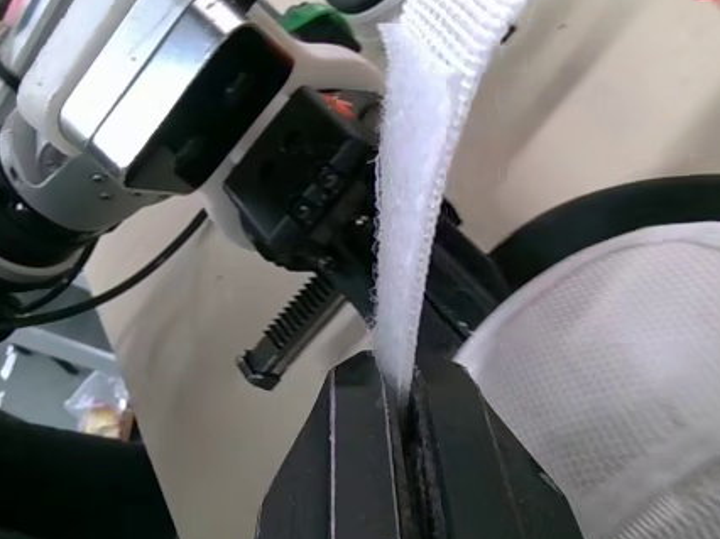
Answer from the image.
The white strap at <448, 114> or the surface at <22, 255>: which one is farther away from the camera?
the surface at <22, 255>
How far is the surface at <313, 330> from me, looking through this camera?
18.9cm
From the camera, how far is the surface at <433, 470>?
6.7cm
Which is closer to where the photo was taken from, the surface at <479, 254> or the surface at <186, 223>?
the surface at <479, 254>
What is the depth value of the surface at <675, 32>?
20.3cm
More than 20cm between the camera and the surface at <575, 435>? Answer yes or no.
no
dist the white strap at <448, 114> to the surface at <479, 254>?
10.3cm
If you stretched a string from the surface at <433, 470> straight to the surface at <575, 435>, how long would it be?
4.3cm
